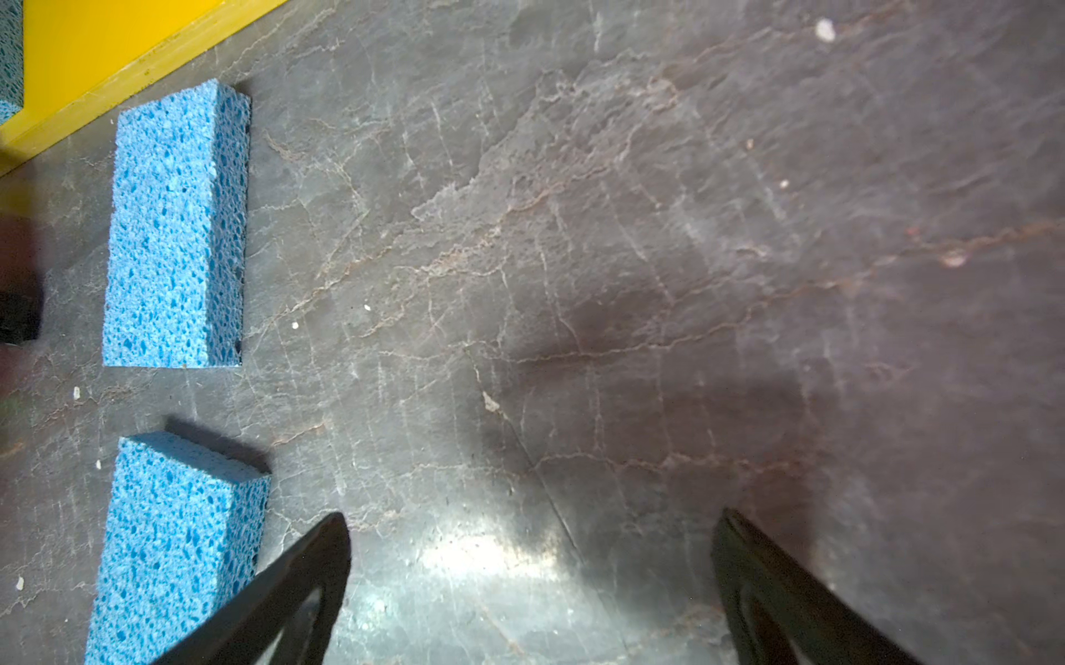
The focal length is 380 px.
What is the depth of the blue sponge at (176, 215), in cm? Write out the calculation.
Physical span ≈ 11.8 cm
Edges: (170, 367), (181, 91)
Span in pixels = sqrt((181 - 170)^2 + (367 - 91)^2) = 276 px
Depth = focal length * physical span / span in pixels = 380 * 11.8 / 276 = 16.2 cm
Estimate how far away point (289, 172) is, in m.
0.17
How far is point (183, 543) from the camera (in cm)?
15.2
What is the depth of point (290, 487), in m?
0.15
